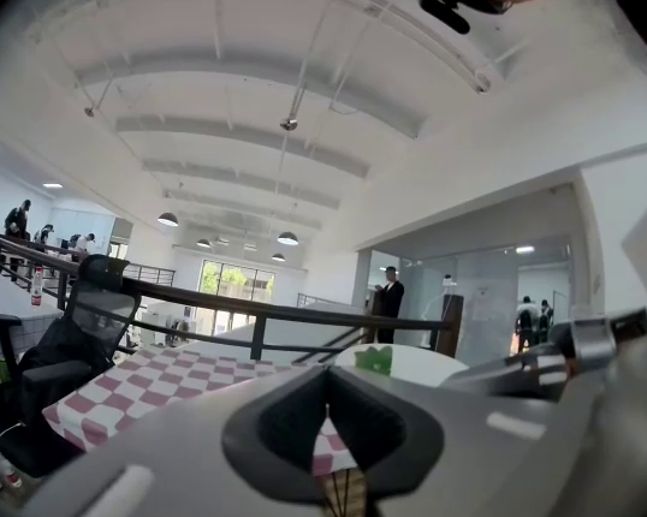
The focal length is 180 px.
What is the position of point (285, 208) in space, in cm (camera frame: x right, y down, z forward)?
(-107.9, -144.5, 510.9)

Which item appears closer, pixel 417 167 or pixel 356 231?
pixel 417 167

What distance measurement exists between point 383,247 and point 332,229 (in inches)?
63.77

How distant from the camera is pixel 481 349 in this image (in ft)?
8.321

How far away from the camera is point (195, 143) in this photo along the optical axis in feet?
9.738

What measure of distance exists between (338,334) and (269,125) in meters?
3.692

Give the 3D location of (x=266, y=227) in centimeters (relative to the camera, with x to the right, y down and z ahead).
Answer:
(-189.2, -104.1, 588.6)

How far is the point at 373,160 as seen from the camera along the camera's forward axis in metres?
3.245

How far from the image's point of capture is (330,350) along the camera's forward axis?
1.014 metres

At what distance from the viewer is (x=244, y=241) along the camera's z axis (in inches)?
228.85

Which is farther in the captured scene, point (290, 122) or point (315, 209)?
point (315, 209)

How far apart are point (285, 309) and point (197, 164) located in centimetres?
461.4

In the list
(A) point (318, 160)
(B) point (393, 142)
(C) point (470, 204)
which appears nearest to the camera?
(C) point (470, 204)

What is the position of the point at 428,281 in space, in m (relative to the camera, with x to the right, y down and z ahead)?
(2.650, 0.552, 4.186)

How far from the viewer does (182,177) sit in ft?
12.328

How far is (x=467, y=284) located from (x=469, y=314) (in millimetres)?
624

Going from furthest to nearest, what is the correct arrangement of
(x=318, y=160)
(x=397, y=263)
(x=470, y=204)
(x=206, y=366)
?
(x=397, y=263)
(x=318, y=160)
(x=470, y=204)
(x=206, y=366)

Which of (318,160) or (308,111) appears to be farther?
(318,160)

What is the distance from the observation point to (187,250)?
16.995 feet

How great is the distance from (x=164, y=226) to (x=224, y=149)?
3364 millimetres

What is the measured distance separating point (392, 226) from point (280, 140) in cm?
254.7

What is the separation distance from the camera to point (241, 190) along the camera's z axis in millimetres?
4402

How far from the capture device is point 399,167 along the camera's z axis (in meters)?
2.568
